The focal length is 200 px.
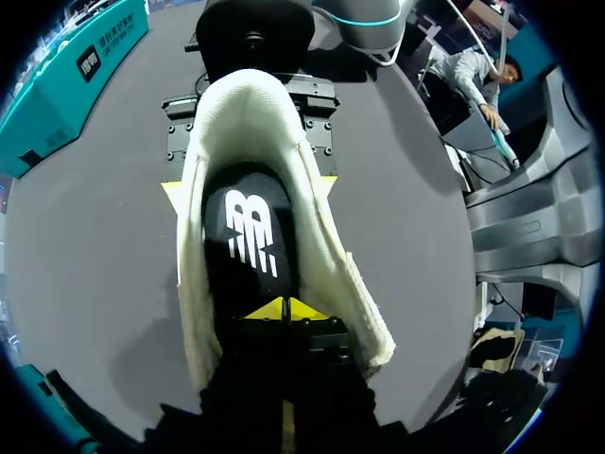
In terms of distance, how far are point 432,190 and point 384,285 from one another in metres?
0.161

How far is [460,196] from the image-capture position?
0.843ft

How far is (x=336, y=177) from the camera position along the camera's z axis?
0.133 m

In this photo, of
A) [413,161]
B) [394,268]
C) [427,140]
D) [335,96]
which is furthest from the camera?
[427,140]

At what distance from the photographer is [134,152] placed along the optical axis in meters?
0.155

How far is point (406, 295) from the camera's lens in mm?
193

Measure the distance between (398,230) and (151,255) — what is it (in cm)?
25.4

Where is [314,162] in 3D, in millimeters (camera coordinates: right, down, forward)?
(9, -30, 89)

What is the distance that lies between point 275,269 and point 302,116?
0.108 meters

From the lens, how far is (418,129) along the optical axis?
0.262 meters

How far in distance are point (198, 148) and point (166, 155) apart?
0.189ft

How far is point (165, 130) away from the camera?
168 millimetres

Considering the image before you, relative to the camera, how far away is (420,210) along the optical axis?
221 mm

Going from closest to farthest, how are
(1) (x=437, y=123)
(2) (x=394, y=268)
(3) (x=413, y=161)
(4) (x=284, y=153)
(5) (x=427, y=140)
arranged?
(4) (x=284, y=153), (2) (x=394, y=268), (3) (x=413, y=161), (5) (x=427, y=140), (1) (x=437, y=123)

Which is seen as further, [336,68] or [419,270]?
[336,68]

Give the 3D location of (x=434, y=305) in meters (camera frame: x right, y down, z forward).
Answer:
(0.182, 0.103, 0.201)

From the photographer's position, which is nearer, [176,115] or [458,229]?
[176,115]

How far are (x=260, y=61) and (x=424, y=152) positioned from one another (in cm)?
27.3

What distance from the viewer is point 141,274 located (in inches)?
5.43

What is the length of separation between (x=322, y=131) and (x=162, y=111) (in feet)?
0.648

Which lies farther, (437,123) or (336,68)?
(437,123)

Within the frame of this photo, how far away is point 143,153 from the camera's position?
158mm

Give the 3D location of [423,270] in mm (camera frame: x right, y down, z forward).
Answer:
(156, 53, 205)
